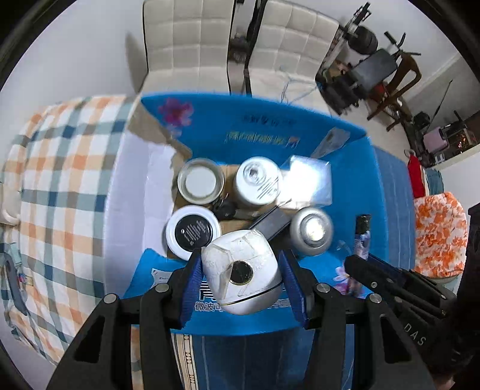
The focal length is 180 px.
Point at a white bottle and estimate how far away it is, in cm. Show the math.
Position in the image: (257, 180)
Edges: (254, 207), (259, 156)
Apparent span = sqrt((259 - 254)^2 + (207 - 156)^2) = 51 px
Real span: about 7.3 cm
Distance = focal length * real span / apparent span = 180 * 7.3 / 51 = 25.8 cm
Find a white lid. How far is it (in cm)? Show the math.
Position in the image: (200, 181)
Edges: (201, 157), (201, 205)
Apparent span = 205 - 157 = 48 px
Real span: about 6.7 cm
Distance = focal length * real span / apparent span = 180 * 6.7 / 48 = 25.1 cm
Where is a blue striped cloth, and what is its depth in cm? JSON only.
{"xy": [393, 195], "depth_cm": 36.0}
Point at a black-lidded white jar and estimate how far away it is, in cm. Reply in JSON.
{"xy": [193, 231], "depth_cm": 22.8}
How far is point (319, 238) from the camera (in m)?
0.23
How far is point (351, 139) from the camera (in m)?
0.24
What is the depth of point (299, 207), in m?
0.24
